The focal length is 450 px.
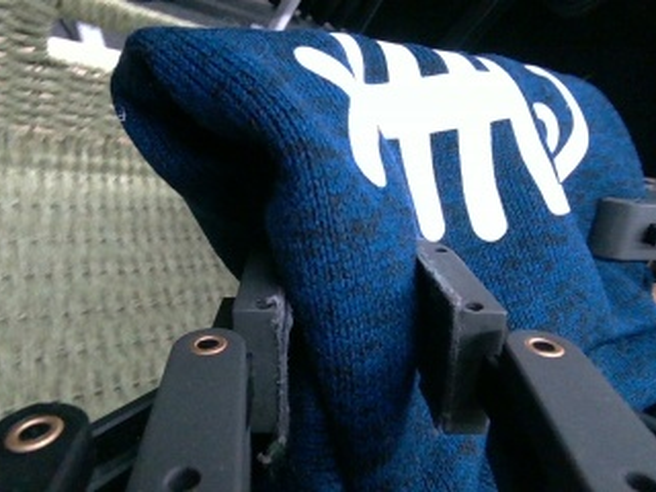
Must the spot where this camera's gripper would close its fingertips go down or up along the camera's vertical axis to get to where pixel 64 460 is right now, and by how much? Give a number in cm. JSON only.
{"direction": "down", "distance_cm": 1.8}

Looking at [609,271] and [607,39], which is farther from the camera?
[607,39]

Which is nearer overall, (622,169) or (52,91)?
(622,169)

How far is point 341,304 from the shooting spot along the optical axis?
8.0 centimetres

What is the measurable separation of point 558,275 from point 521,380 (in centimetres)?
8.2

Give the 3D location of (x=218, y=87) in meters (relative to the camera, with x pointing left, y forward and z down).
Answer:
(0.019, 0.078, -0.028)

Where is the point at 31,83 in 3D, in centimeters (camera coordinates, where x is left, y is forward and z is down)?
(19.1, 27.7, -10.5)

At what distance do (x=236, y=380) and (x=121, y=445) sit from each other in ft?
0.066

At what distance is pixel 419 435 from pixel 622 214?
139mm

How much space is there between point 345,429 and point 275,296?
0.029 m

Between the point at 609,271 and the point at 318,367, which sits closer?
the point at 318,367

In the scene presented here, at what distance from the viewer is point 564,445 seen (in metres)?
0.050

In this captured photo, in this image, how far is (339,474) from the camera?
86 mm

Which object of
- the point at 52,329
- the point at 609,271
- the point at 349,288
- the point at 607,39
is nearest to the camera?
the point at 349,288

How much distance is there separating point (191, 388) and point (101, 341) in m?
0.233

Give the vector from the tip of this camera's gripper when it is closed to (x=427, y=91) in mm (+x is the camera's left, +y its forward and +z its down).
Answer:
(-23, 13, -51)

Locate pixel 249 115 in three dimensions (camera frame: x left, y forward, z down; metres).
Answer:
(0.014, 0.077, -0.023)

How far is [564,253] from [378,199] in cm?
7.9

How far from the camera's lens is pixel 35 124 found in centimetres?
30.1

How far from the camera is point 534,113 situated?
161 mm

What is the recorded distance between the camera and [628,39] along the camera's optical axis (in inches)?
48.43

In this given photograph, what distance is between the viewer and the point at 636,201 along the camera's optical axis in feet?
0.590

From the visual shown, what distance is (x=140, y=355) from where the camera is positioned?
267 mm

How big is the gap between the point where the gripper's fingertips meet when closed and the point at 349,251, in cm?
3.4

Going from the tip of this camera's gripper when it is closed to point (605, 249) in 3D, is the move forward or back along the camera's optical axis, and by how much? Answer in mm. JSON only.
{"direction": "forward", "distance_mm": 68}

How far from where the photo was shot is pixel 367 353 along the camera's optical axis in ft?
0.270

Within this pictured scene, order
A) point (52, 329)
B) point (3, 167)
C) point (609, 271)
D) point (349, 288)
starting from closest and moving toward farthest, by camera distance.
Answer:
point (349, 288)
point (609, 271)
point (52, 329)
point (3, 167)
